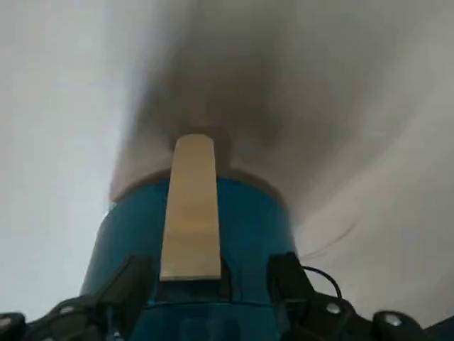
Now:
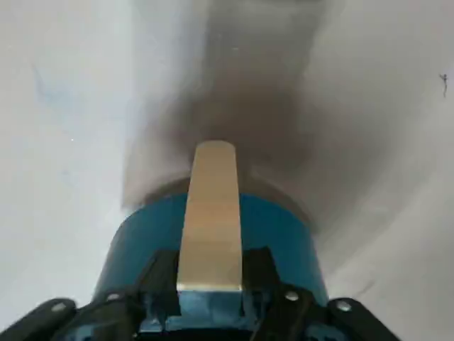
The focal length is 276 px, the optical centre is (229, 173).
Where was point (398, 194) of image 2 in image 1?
[399, 114]
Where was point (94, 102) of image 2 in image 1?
out of view
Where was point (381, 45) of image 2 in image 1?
out of view
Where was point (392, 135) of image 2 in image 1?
[409, 27]
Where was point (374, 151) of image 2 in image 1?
[385, 50]
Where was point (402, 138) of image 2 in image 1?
[420, 33]
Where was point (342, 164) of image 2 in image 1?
[345, 66]
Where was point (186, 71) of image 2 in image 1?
out of view
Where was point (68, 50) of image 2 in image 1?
out of view
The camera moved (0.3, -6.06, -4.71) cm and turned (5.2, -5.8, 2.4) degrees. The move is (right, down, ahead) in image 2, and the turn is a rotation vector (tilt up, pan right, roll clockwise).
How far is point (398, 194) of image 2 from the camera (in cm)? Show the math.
Same point in image 1: (399, 114)
Lens distortion: small
With the camera's turn undone = (399, 114) rotated by (-5.2, 5.8, -2.4) degrees = (435, 129)
Shift in y = 129 - 194 = -65 px
Pixels from centre = 129 - 173 = -44 px
Depth = (focal length × move down - pixels from centre × move ahead) / shift = (276 × (-6.06) - (-44) × (-4.71)) / (-65) = (-1672.56 - 207.24) / (-65) = -1879.8 / (-65) = 28.9 cm
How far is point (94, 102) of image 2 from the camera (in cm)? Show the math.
Same point in image 1: out of view, so can't triangulate
Depth by eye ≈ 21.6 cm
